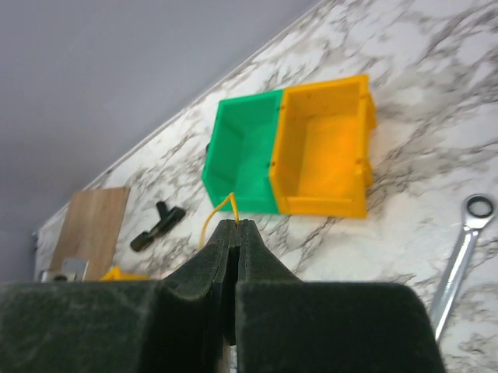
A ruler laid along the yellow plastic bin at column 320, row 172 would read about 0.181m.
Seen from the camera, the small wrench at column 475, row 219 lies at a depth of 0.336m.
The width of the yellow plastic bin at column 320, row 172 is 0.122m.
Comparing how far the wooden board at column 94, row 217 and the yellow plastic bin at column 320, row 172 are from the camera, the farther is the wooden board.
